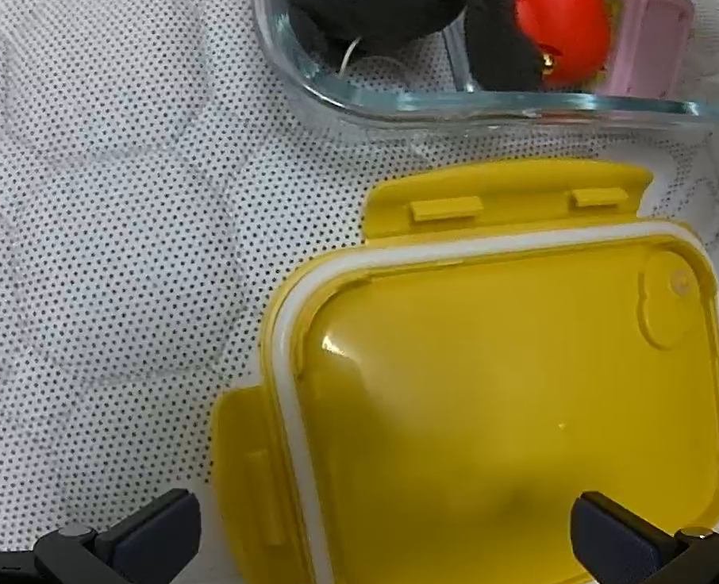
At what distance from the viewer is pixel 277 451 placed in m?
0.172

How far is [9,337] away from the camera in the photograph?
6.53 inches

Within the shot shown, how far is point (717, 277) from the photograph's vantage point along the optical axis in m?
0.219

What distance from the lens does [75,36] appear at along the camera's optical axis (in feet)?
0.597

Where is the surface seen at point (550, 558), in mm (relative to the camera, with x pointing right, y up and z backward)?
(68, -94, -189)

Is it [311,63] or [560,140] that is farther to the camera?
[560,140]

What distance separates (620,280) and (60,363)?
0.199 metres

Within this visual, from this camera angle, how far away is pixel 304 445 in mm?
173

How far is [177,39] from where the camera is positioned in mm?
191

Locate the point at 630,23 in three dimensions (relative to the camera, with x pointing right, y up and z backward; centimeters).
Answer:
(9.8, 10.3, -18.9)

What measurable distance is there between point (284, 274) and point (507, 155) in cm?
9.5

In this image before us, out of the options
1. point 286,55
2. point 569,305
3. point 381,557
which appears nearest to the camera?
point 286,55

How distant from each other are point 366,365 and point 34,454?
11.0cm

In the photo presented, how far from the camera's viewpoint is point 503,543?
0.186 m

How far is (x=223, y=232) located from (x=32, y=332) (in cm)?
7.0

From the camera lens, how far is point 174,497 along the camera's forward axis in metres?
0.124

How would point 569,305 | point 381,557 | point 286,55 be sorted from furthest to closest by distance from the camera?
point 569,305, point 381,557, point 286,55

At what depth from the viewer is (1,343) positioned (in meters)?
0.165

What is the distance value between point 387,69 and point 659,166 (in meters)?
0.122

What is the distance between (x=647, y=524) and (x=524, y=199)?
0.400 feet

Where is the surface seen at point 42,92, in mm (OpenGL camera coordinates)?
(-110, 72, -177)

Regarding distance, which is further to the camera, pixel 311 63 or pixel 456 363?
pixel 456 363

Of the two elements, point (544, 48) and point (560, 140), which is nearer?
point (544, 48)
